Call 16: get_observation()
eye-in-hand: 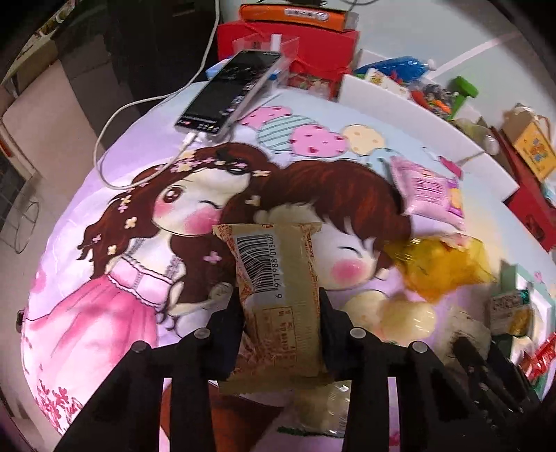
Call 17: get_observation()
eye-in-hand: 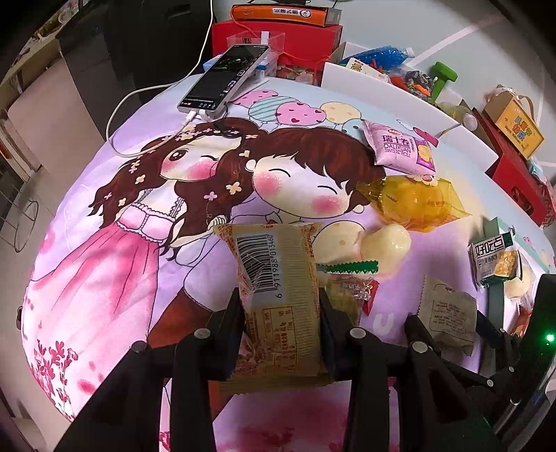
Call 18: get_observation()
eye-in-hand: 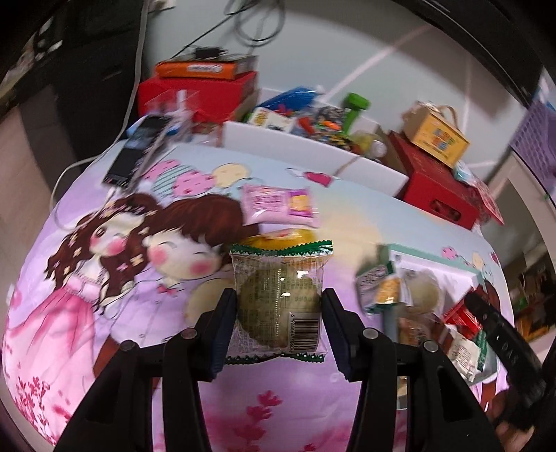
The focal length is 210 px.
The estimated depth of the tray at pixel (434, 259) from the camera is 299 millimeters.
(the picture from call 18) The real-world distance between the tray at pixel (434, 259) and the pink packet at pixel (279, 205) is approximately 283 millimeters.
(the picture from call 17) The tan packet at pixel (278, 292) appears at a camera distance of 91 millimeters.
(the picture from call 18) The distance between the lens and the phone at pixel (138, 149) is 285 millimeters.
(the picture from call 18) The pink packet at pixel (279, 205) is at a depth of 277 millimeters.
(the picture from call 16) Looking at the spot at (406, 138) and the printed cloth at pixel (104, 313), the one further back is the spot at (406, 138).
